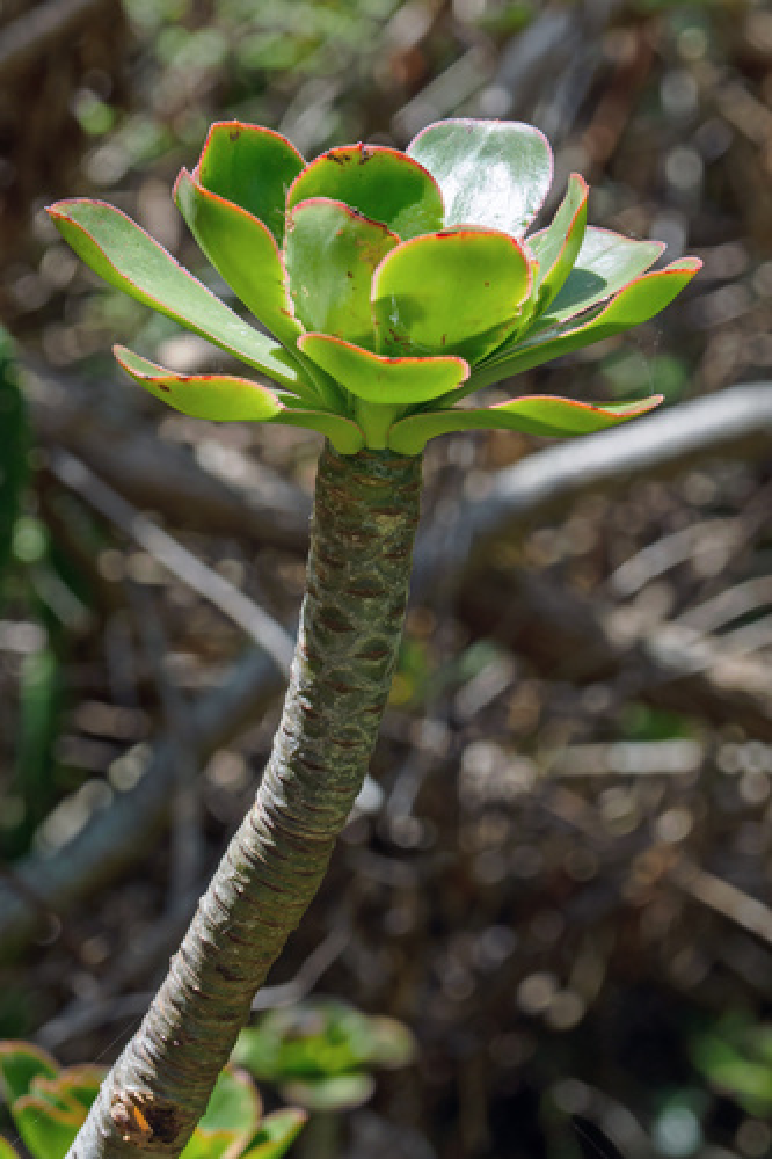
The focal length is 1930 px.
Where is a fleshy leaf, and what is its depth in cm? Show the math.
Pixel: (518, 420)
Edges: (390, 432), (661, 399)
Size in pixels = √((661 - 390)² + (432 - 399)²) = 273 px
Physical size ≈ 7.6 cm
Depth = focal length · physical size / size in pixels = 1930 · 7.6 / 273 = 53.7 cm
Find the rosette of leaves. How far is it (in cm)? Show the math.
Pixel: (381, 283)
Edges: (66, 237), (678, 293)
Size in pixels = √((678 - 66)² + (293 - 237)²) = 615 px
Physical size ≈ 17.3 cm
Depth = focal length · physical size / size in pixels = 1930 · 17.3 / 615 = 54.3 cm
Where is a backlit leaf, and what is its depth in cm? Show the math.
Pixel: (235, 402)
Edges: (117, 358), (362, 439)
Size in pixels = √((362 - 117)² + (439 - 358)²) = 258 px
Physical size ≈ 7.1 cm
Depth = focal length · physical size / size in pixels = 1930 · 7.1 / 258 = 53.1 cm
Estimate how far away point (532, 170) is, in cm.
59.8
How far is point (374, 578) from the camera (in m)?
0.534
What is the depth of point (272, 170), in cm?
59.1
